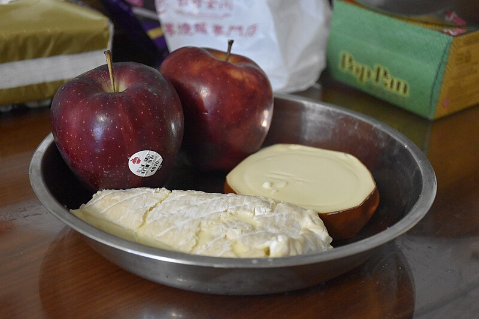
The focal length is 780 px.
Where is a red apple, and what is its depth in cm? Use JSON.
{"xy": [118, 126], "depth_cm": 45.5}
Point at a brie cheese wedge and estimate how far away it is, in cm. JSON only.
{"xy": [208, 222], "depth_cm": 42.4}
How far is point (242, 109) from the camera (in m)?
0.518
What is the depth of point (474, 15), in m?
0.635
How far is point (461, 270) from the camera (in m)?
0.450
